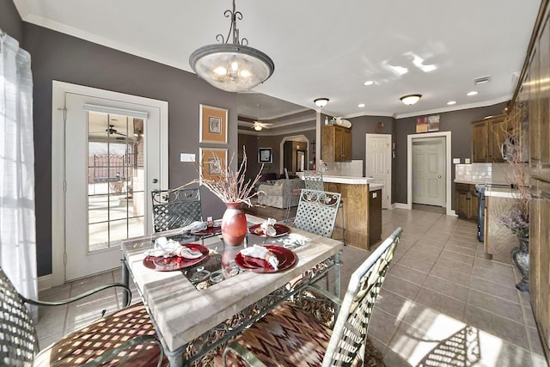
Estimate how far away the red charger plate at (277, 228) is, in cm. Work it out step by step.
Edge pixels: (248, 230), (290, 230)
True size ≈ 31.6 cm
Apparent size = 290 - 248 = 42 px
Focal length ≈ 220 px
Distance = focal length · true size / apparent size = 220 · 31.6 / 42 = 165.5 cm
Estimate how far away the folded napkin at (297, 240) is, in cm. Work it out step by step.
Edge pixels: (283, 246), (306, 237)
True size ≈ 16.6 cm
Apparent size = √((306 - 283)² + (246 - 237)²) = 25 px
Distance = focal length · true size / apparent size = 220 · 16.6 / 25 = 146.1 cm
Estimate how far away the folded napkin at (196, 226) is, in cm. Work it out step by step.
Edge pixels: (182, 228), (207, 226)
True size ≈ 18.3 cm
Apparent size = √((207 - 182)² + (228 - 226)²) = 25 px
Distance = focal length · true size / apparent size = 220 · 18.3 / 25 = 161.0 cm
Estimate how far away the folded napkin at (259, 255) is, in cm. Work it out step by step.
Edge pixels: (240, 250), (278, 266)
True size ≈ 21.5 cm
Apparent size = √((278 - 240)² + (266 - 250)²) = 41 px
Distance = focal length · true size / apparent size = 220 · 21.5 / 41 = 115.4 cm
